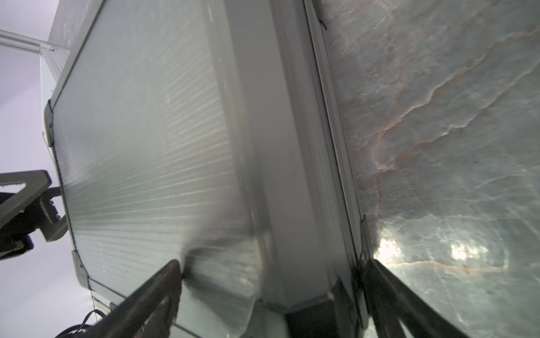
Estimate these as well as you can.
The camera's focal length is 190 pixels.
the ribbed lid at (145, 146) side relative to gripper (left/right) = left
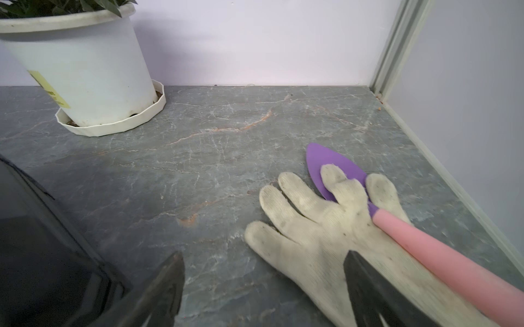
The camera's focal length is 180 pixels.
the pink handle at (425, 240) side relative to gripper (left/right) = right
